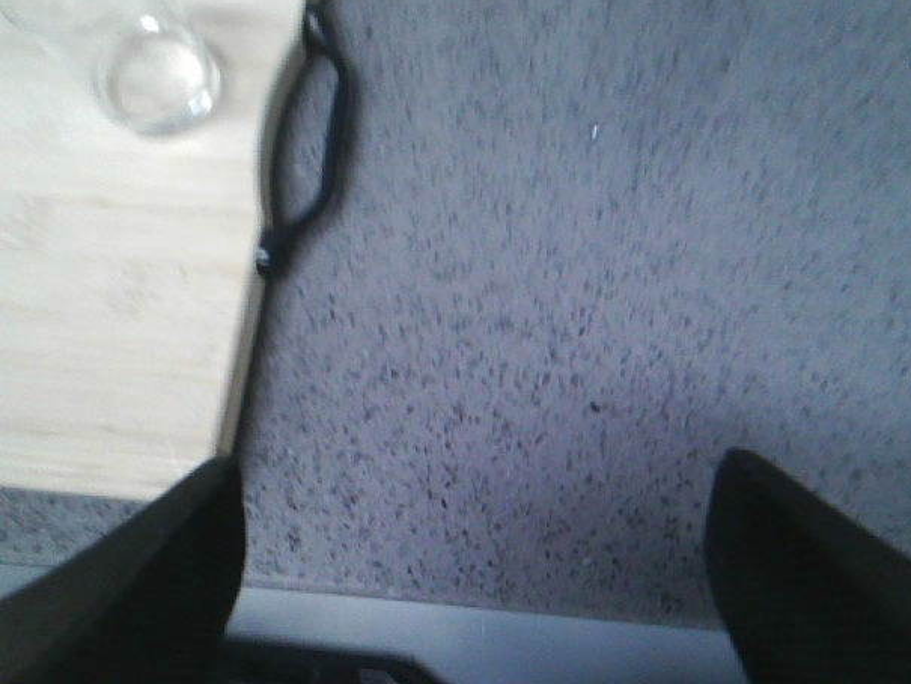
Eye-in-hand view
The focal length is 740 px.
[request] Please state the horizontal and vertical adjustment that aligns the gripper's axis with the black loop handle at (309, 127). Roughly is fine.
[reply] You'd move 0.07m left and 0.03m up.
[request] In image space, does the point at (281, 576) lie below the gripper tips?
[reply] Yes.
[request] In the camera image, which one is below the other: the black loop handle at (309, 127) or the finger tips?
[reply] In the camera image, the finger tips are below the black loop handle at (309, 127).
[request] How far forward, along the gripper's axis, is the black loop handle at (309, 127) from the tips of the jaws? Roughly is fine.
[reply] The black loop handle at (309, 127): 0.21m.
